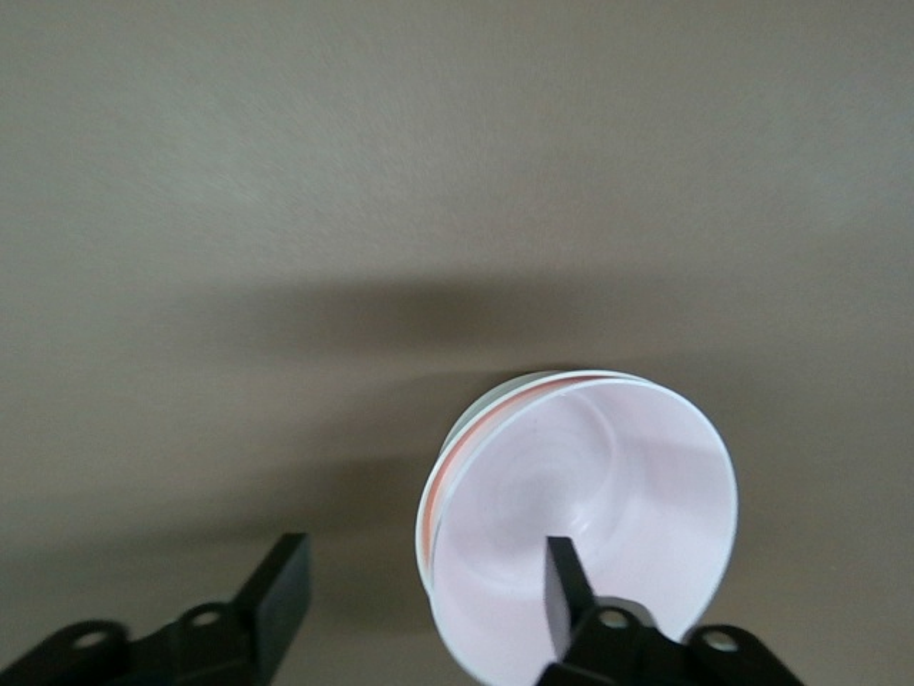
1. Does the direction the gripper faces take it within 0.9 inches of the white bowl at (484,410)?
No.
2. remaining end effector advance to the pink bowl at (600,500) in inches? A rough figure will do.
Approximately 3 inches.
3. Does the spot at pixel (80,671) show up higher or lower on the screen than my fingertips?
Lower.
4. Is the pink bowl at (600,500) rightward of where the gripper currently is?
Yes.
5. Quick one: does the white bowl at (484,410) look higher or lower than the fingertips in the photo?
Higher.
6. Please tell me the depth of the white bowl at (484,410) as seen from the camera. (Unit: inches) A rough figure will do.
Approximately 8 inches.
